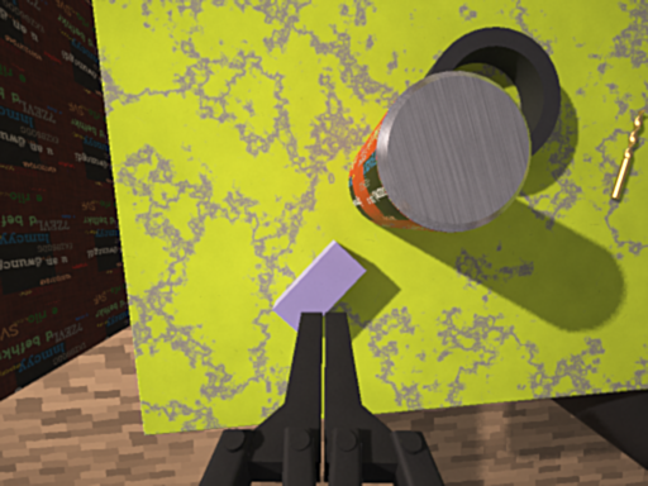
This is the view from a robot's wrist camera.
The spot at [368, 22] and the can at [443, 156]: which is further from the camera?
It would be the spot at [368, 22].
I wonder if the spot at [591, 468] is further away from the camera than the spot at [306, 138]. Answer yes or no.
Yes.
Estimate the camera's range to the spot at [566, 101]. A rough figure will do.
The spot at [566, 101] sits about 25 cm away.
